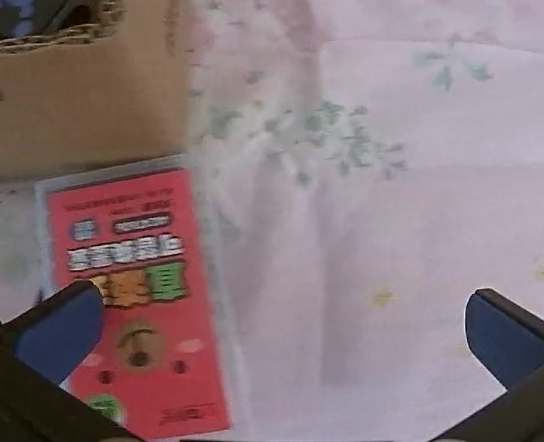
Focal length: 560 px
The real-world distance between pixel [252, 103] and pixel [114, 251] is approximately 3 inches.
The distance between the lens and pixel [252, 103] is 7 inches.
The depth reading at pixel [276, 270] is 7 inches.
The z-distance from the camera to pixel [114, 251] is 6 inches.
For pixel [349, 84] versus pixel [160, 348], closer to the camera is pixel [160, 348].
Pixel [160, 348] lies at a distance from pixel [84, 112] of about 3 inches.
